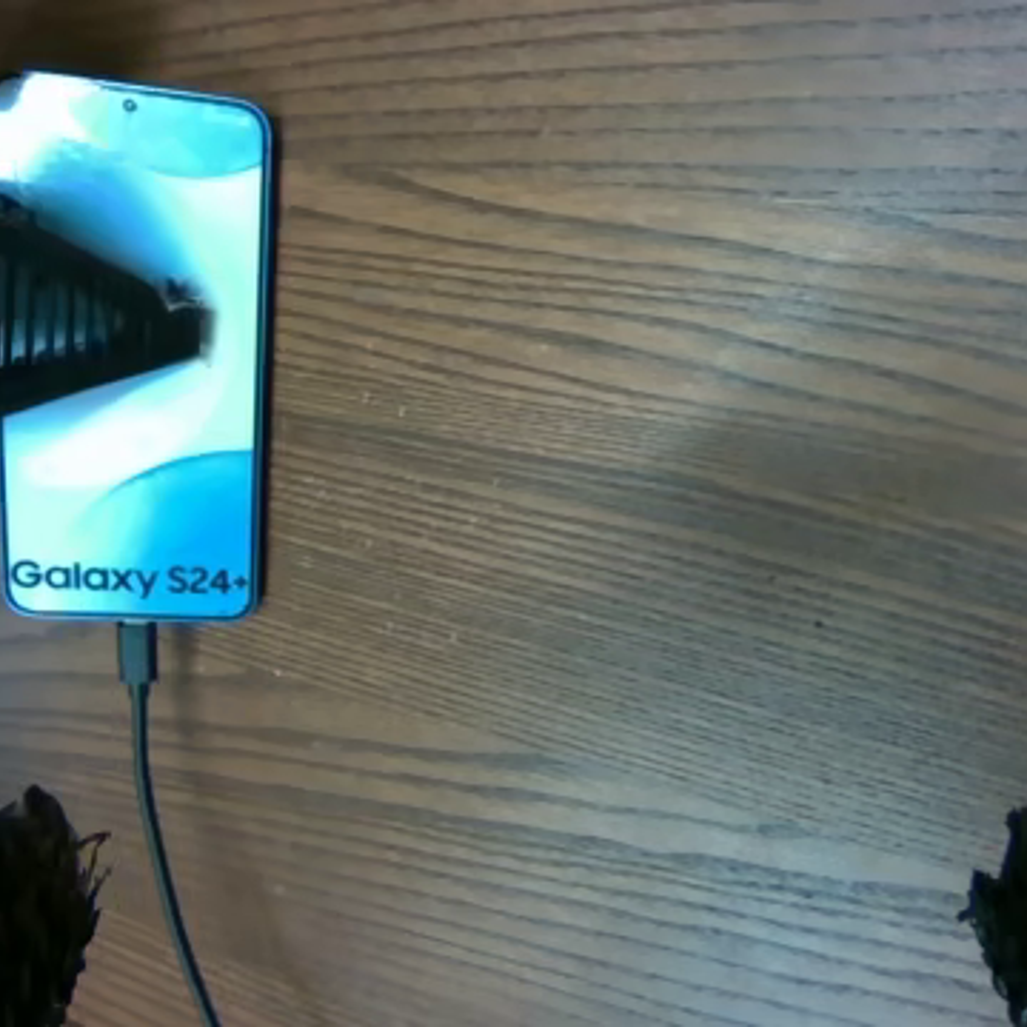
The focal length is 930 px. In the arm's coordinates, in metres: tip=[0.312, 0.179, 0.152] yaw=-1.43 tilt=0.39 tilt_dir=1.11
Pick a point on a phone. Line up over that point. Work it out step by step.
Phone: at (132, 429)
Going straight down, the gripper lands at: (759, 522)
Error right in the picture ≈ -0.190 m
Error up in the picture ≈ 0.019 m
Picture right, in the arm's axes = (cos(yaw), sin(yaw)) = (cos(-1.43), sin(-1.43)) = (0.140, -0.990)
Picture up, in the arm's axes = (-sin(yaw), cos(yaw)) = (0.990, 0.140)
Move = error right × picture right + error up × picture up = -0.190 × (0.140, -0.990) + 0.019 × (0.990, 0.140) = (-0.008, 0.191) m
New position = tip + move = (0.312, 0.179) + (-0.008, 0.191) = (0.304, 0.370) m
Distance to move = √((-0.008)² + 0.191²) = 0.191 m
Already lined up (within 0.02 m)? 0.191 ≥ 0.02, so no
